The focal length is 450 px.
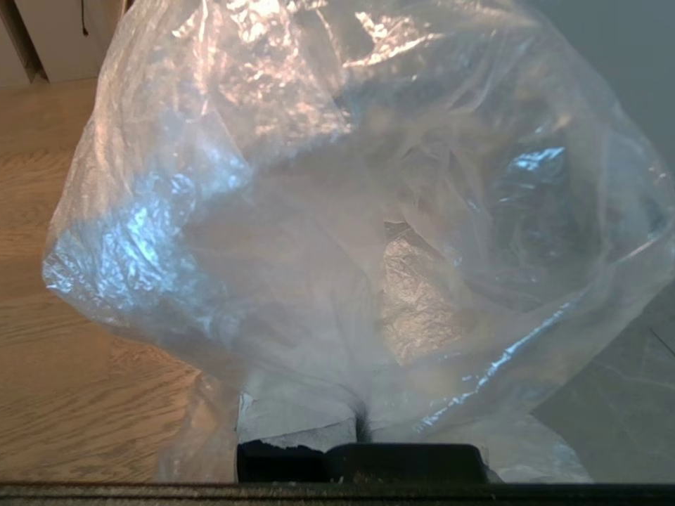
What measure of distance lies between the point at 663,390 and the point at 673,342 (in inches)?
5.21

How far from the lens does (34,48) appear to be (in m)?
1.742

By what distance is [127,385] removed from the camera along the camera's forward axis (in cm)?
81.5

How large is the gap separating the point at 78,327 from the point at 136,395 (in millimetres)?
223

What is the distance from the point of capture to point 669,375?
0.897 metres

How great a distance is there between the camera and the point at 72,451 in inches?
28.60

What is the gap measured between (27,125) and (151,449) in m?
1.322

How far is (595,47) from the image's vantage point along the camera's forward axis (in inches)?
32.47

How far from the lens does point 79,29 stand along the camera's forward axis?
1.607 metres

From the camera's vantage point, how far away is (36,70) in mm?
1757

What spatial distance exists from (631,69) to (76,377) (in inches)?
47.05

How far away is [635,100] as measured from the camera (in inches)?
37.34

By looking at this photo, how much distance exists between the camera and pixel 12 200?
1194 millimetres

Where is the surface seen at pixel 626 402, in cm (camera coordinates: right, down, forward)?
(51.4, 26.7, 85.1)

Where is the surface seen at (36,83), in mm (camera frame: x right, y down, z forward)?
(-1210, -681, 1705)

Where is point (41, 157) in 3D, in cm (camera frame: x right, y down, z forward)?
(-93.5, -30.1, 134.2)

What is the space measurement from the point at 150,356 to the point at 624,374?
903 mm

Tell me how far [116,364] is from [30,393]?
0.524 ft
